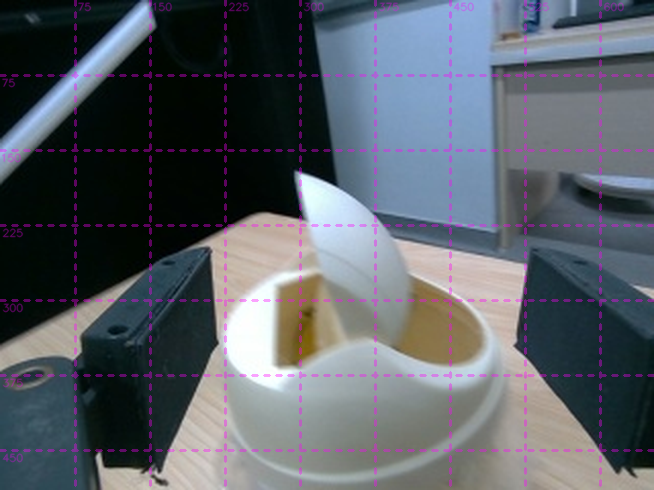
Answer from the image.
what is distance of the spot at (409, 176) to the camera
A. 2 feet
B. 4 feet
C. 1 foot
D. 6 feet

D

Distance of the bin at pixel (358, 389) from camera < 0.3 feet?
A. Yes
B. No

B

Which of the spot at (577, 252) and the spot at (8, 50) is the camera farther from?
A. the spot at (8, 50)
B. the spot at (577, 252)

B

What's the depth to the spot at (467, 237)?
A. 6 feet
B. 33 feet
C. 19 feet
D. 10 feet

A

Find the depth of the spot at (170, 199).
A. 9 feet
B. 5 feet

B

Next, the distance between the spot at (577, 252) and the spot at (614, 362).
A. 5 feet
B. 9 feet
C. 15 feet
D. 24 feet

A

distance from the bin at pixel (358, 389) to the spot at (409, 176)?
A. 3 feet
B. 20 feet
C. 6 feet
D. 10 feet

C

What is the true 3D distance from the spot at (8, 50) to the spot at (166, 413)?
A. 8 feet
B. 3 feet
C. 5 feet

C

